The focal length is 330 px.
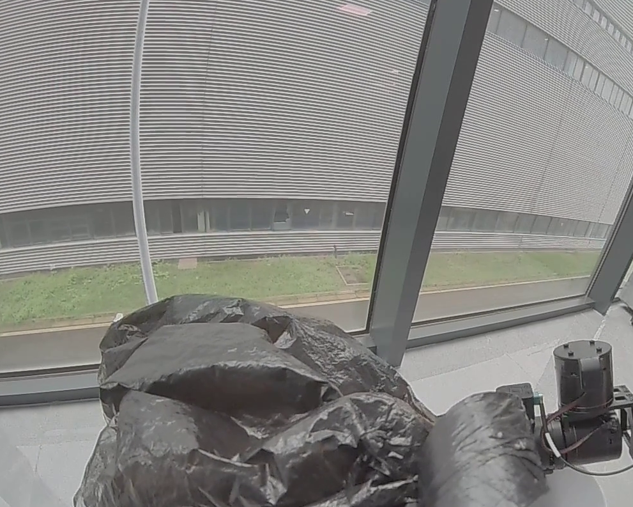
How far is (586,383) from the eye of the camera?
19.9 cm

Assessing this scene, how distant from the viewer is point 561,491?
0.448m

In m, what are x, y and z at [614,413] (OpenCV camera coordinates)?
(0.248, 0.139, 0.186)

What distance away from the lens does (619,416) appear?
0.599 feet

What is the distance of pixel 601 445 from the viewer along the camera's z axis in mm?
183

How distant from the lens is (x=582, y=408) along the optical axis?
0.198 metres

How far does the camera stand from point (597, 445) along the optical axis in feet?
0.605

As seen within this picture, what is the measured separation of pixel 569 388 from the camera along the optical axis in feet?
0.691

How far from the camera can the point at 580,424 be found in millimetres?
197

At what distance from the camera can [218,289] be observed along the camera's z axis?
2.822 feet

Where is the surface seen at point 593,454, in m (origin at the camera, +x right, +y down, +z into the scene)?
(0.230, 0.177, 0.186)

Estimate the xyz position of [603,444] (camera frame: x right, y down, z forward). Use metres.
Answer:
(0.236, 0.166, 0.182)
